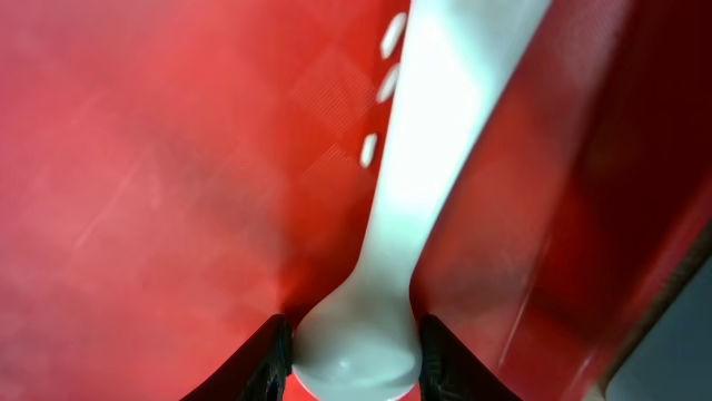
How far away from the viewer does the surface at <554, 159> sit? 6.7cm.
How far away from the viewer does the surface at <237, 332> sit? 10.2cm.
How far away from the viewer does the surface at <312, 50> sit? 6.1cm.
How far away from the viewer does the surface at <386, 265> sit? 7.7cm.
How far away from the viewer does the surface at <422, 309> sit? 9.0cm.
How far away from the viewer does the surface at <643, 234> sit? 7.1cm.
